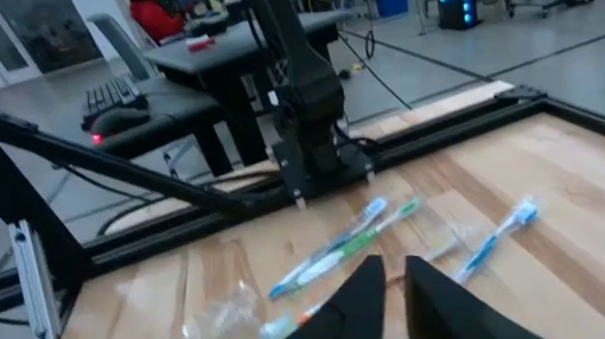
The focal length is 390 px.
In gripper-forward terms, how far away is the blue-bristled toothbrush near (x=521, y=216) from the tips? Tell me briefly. Roughly 0.288 m.
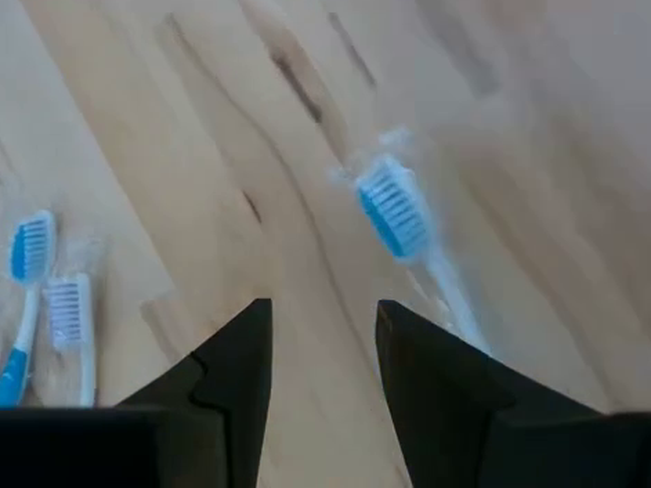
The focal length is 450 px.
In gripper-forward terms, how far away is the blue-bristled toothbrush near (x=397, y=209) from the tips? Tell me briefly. Roughly 0.029 m.
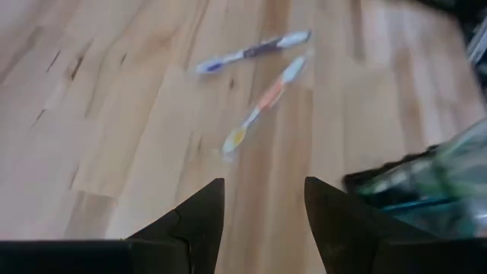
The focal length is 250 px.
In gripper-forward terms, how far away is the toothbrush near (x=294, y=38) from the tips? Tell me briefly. Roughly 0.271 m.
